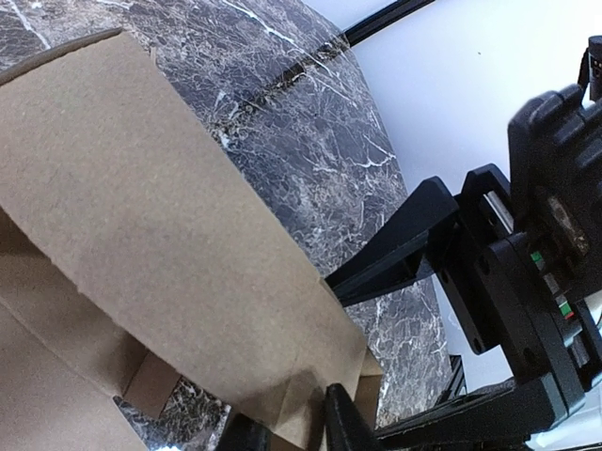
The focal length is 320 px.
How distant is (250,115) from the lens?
27.6 cm

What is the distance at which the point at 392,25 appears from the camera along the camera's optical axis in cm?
59.4

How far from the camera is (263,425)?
0.070 m

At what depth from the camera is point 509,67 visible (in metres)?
0.459

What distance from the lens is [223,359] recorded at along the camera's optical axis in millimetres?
71

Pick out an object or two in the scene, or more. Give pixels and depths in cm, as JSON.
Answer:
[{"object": "box", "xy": [141, 216], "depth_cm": 6.2}]

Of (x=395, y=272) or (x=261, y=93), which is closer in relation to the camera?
(x=395, y=272)

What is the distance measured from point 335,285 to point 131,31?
0.235 m

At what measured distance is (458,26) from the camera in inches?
19.96

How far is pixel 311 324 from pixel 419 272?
0.233 feet

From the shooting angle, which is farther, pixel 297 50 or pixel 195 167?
pixel 297 50

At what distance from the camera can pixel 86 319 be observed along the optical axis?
13.1cm

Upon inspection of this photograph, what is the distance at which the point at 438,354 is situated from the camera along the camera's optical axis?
0.460 metres

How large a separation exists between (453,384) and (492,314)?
489 mm

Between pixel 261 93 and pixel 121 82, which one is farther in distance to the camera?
pixel 261 93

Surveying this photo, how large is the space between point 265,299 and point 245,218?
0.078 ft

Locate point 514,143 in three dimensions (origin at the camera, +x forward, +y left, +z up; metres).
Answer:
(0.052, -0.043, 0.016)

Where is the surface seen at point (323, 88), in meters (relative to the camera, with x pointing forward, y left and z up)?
(0.408, -0.041, 0.186)
